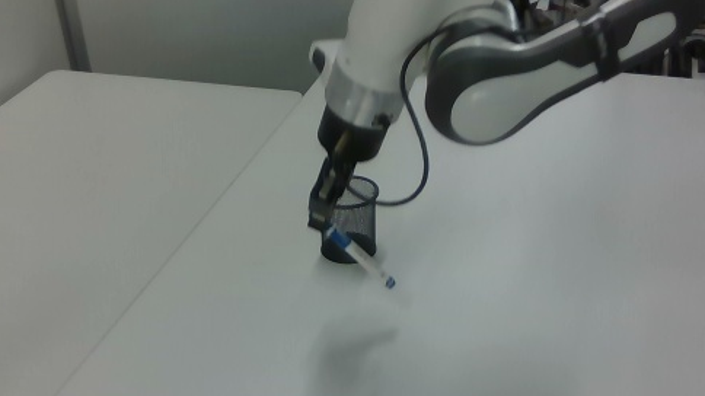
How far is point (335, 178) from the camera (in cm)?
99.7
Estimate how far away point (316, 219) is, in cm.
107.1
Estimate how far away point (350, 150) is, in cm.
97.3
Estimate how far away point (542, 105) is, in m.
0.826
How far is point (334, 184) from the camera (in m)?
1.014
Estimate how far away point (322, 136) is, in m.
0.985
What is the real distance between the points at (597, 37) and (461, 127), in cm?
14.0
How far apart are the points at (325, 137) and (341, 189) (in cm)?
7.6
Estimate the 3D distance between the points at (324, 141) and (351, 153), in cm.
3.5
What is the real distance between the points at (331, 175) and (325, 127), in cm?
5.5
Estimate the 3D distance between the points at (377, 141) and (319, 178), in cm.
9.0
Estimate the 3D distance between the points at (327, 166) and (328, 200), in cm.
3.8
